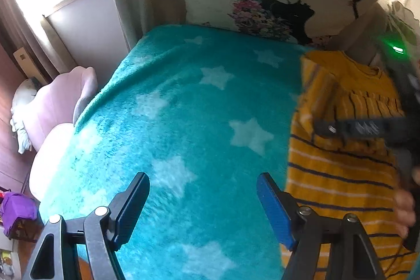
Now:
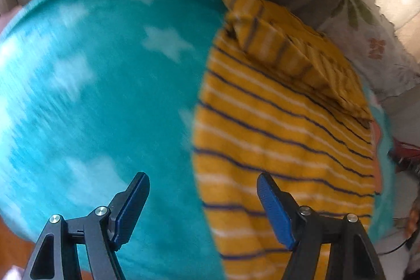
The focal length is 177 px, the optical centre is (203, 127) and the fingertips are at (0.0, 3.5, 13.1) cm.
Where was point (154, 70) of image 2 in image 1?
[244, 165]
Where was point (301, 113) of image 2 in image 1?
[363, 179]
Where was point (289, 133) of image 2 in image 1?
[352, 200]
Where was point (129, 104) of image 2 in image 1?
[227, 198]
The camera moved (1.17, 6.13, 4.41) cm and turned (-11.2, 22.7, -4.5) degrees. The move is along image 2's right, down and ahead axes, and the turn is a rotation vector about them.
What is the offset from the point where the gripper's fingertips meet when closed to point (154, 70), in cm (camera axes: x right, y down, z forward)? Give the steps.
Match in image 1: (244, 165)
Lens distortion: too large to triangulate
Depth ≈ 16.0 cm
Right of the camera ≈ -4.7 cm
Down from the camera ≈ -5.4 cm
Offset = (right, down, depth) - fingertips = (-4.7, -5.4, 16.0) - (0.0, 3.5, 13.1) = (-4.7, -8.9, 2.9) cm
Between the fingers? no
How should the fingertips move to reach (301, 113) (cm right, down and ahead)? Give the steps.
Match in image 1: (363, 179)
Lens distortion: too large to triangulate
Depth ≈ 19.5 cm
Right of the camera ≈ 12.2 cm
Down from the camera ≈ -1.6 cm
Offset = (right, down, depth) - fingertips = (12.2, -1.6, 19.5) - (0.0, 3.5, 13.1) = (12.2, -5.1, 6.4) cm
Between the fingers? no
